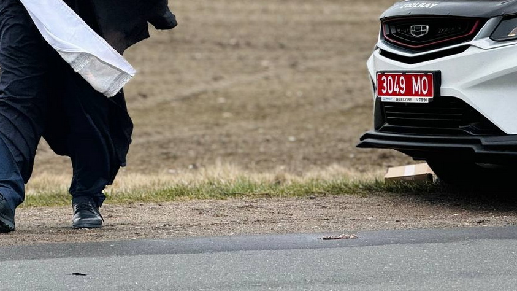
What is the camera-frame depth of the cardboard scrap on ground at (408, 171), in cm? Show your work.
Opposite edges: (383, 176), (434, 176)
Real size parallel to the image plane ≈ 30.8 cm
Size in the image = 434 - 383 = 51 px
Focal length ≈ 2370 px
Depth = focal length × real size / size in the image = 2370 × 30.8 / 51 = 1431.3 cm
